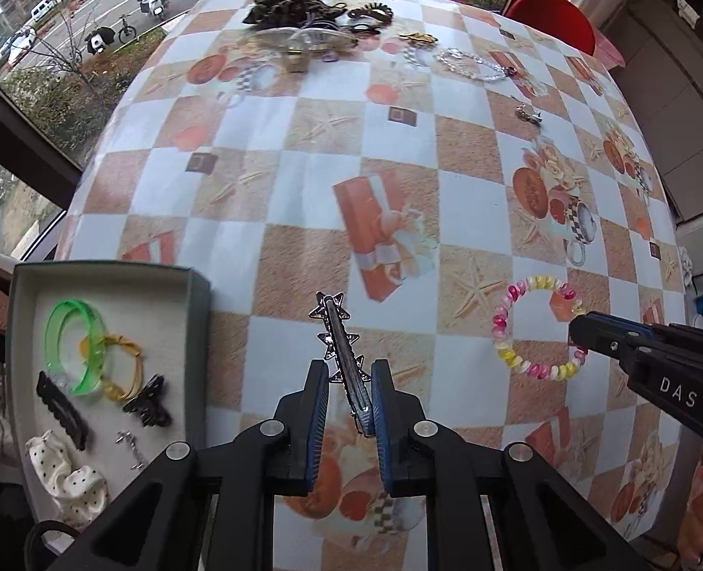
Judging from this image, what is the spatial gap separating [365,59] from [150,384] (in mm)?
351

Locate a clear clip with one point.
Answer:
(297, 40)

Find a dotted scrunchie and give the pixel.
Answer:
[67,479]

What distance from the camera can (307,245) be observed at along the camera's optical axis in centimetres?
21.3

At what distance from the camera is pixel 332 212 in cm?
22.0

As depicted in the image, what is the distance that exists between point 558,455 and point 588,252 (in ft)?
0.619

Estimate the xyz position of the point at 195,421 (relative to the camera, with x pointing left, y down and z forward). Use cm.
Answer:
(9.7, 8.4, 16.1)

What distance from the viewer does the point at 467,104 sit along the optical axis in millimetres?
258

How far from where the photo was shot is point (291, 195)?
0.220 meters

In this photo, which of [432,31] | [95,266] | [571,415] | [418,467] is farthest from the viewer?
[432,31]

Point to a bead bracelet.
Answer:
[472,65]

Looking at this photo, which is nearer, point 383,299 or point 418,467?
point 418,467

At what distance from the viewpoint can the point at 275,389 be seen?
0.625ft

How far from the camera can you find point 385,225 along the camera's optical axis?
22.1 centimetres

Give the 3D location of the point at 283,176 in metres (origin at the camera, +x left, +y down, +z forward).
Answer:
(0.052, -0.084, 0.223)

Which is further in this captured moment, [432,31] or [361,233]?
[432,31]

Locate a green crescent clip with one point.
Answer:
(74, 343)

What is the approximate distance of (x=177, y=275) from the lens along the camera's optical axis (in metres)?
0.172

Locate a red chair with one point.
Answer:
(555,23)

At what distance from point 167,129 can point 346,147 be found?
0.169 metres

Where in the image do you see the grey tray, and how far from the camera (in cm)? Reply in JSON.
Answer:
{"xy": [200, 308], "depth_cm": 17.9}

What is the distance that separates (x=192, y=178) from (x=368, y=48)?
23.4 centimetres

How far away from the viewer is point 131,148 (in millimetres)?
216
